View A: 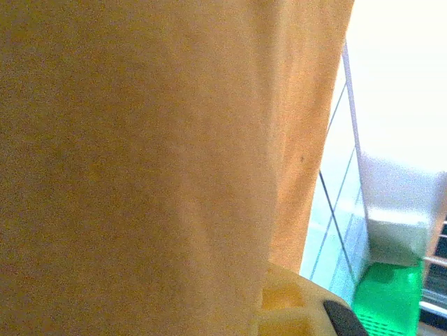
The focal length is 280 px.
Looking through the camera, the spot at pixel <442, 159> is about 0.336 metres away.
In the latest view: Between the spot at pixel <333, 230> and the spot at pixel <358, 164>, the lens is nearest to the spot at pixel <333, 230>.
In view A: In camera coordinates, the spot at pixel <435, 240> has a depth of 0.503 metres.
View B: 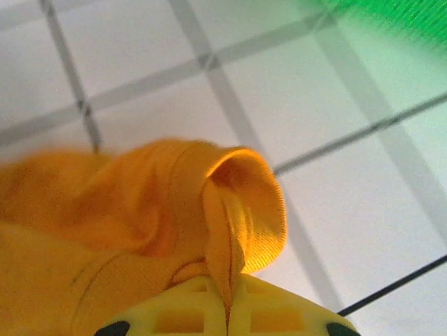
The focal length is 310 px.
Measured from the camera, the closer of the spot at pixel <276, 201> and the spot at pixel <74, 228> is the spot at pixel <276, 201>.
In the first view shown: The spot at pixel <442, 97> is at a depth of 0.270 metres.
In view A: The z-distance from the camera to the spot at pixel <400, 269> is 0.580 metres.
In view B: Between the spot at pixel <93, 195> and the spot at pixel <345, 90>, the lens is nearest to the spot at pixel <93, 195>.
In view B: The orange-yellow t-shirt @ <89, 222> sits 0.179 metres from the camera.
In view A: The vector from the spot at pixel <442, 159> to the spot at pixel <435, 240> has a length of 0.251 metres.
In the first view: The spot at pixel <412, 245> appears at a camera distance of 0.552 metres.
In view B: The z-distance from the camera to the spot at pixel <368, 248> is 0.204 metres.
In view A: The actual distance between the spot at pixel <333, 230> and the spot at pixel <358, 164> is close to 0.115 metres.
